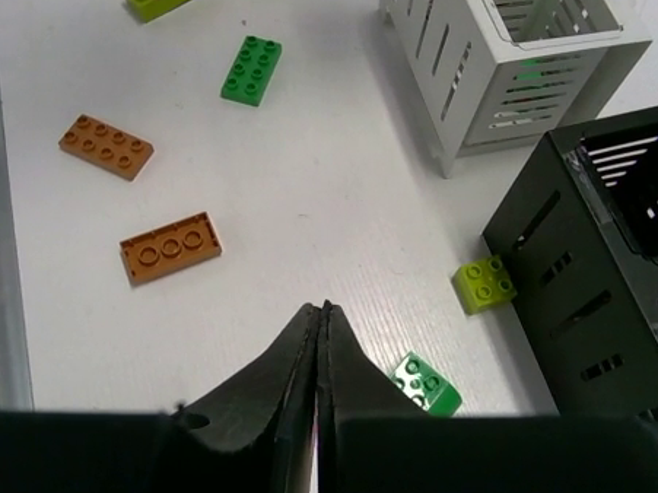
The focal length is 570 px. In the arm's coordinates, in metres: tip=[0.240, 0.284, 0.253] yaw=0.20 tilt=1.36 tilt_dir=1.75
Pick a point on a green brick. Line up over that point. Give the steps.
Green brick: at (482, 282)
Spot straight below the gripper: (302, 450)
Gap right in the picture ~ 0.119 m
Gap up in the picture ~ 0.110 m
Picture right, in the arm's axes = (cos(yaw), sin(yaw)) = (cos(0.20), sin(0.20)) = (0.980, 0.199)
Picture up, in the arm's axes = (-sin(yaw), cos(yaw)) = (-0.199, 0.980)
Move = gap right * picture right + gap up * picture up = 0.119 * (0.980, 0.199) + 0.110 * (-0.199, 0.980) = (0.095, 0.131) m
Goal = tip + move = (0.240, 0.284) + (0.095, 0.131) = (0.335, 0.415) m
Distance to move = sqrt(0.095**2 + 0.131**2) = 0.162 m
Lined up before the move (within 0.02 m)? 0.162 >= 0.02, so no
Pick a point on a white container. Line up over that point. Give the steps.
White container: at (495, 43)
Spot straight below the gripper: (302, 450)
Gap right in the picture ~ 0.104 m
Gap up in the picture ~ 0.215 m
Picture right, in the arm's axes = (cos(yaw), sin(yaw)) = (cos(0.20), sin(0.20)) = (0.980, 0.199)
Picture up, in the arm's axes = (-sin(yaw), cos(yaw)) = (-0.199, 0.980)
Move = gap right * picture right + gap up * picture up = 0.104 * (0.980, 0.199) + 0.215 * (-0.199, 0.980) = (0.059, 0.231) m
Goal = tip + move = (0.240, 0.284) + (0.059, 0.231) = (0.299, 0.515) m
Distance to move = sqrt(0.059**2 + 0.231**2) = 0.238 m
Lined up before the move (within 0.02 m)? 0.238 >= 0.02, so no
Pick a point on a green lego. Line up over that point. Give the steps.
Green lego: at (245, 85)
Spot straight below the gripper: (302, 450)
Gap right in the picture ~ -0.057 m
Gap up in the picture ~ 0.277 m
Picture right, in the arm's axes = (cos(yaw), sin(yaw)) = (cos(0.20), sin(0.20)) = (0.980, 0.199)
Picture up, in the arm's axes = (-sin(yaw), cos(yaw)) = (-0.199, 0.980)
Move = gap right * picture right + gap up * picture up = -0.057 * (0.980, 0.199) + 0.277 * (-0.199, 0.980) = (-0.111, 0.260) m
Goal = tip + move = (0.240, 0.284) + (-0.111, 0.260) = (0.129, 0.544) m
Distance to move = sqrt((-0.111)**2 + 0.260**2) = 0.283 m
Lined up before the move (within 0.02 m)? 0.283 >= 0.02, so no
